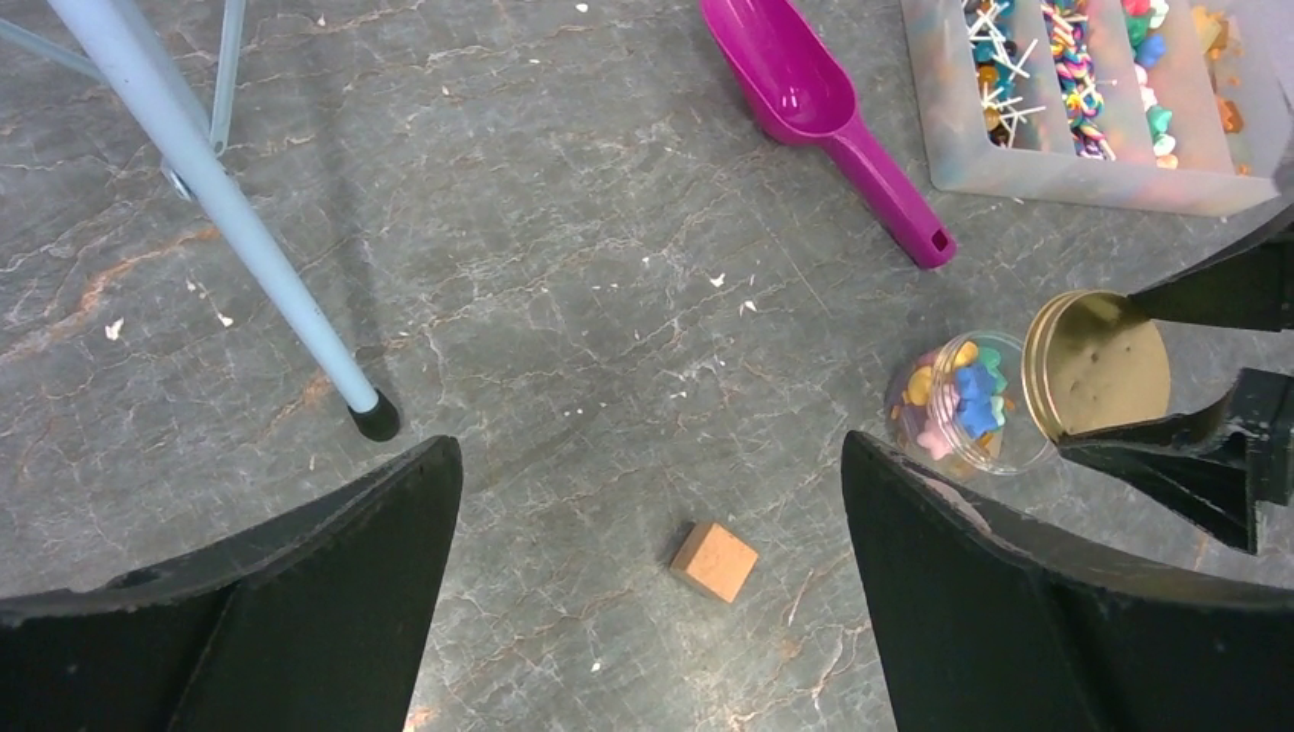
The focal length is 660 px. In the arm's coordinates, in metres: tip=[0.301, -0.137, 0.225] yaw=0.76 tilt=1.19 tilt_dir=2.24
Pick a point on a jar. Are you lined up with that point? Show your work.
Jar: pixel (963, 427)
Spot straight below the gripper: (560, 519)
Error right in the picture ≈ 0.224 m
Error up in the picture ≈ 0.051 m
Picture right, in the arm's axes = (cos(yaw), sin(yaw)) = (cos(0.76), sin(0.76)) = (0.725, 0.689)
Picture up, in the arm's axes = (-sin(yaw), cos(yaw)) = (-0.689, 0.725)
Move = error right · picture right + error up · picture up = 0.224 · (0.725, 0.689) + 0.051 · (-0.689, 0.725) = (0.127, 0.191) m
New position = tip + move = (0.301, -0.137) + (0.127, 0.191) = (0.428, 0.054) m
Length of the move = √(0.127² + 0.191²) = 0.229 m
Lined up (within 0.02 m)? 0.229 ≥ 0.02, so no
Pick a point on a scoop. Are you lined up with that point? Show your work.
Scoop: pixel (797, 84)
Spot straight below the gripper: (560, 519)
Error right in the picture ≈ 0.139 m
Error up in the picture ≈ 0.274 m
Picture right, in the arm's axes = (cos(yaw), sin(yaw)) = (cos(0.76), sin(0.76)) = (0.725, 0.689)
Picture up, in the arm's axes = (-sin(yaw), cos(yaw)) = (-0.689, 0.725)
Move = error right · picture right + error up · picture up = 0.139 · (0.725, 0.689) + 0.274 · (-0.689, 0.725) = (-0.088, 0.294) m
New position = tip + move = (0.301, -0.137) + (-0.088, 0.294) = (0.213, 0.157) m
Length of the move = √((-0.088)² + 0.294²) = 0.307 m
Lined up (within 0.02 m)? 0.307 ≥ 0.02, so no
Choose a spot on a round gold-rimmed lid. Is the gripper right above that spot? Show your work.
Round gold-rimmed lid: pixel (1093, 365)
Spot straight below the gripper: (560, 519)
Error right in the picture ≈ 0.243 m
Error up in the picture ≈ 0.067 m
Picture right, in the arm's axes = (cos(yaw), sin(yaw)) = (cos(0.76), sin(0.76)) = (0.725, 0.689)
Picture up, in the arm's axes = (-sin(yaw), cos(yaw)) = (-0.689, 0.725)
Move = error right · picture right + error up · picture up = 0.243 · (0.725, 0.689) + 0.067 · (-0.689, 0.725) = (0.130, 0.216) m
New position = tip + move = (0.301, -0.137) + (0.130, 0.216) = (0.431, 0.079) m
Length of the move = √(0.130² + 0.216²) = 0.252 m
Lined up (within 0.02 m)? 0.252 ≥ 0.02, so no
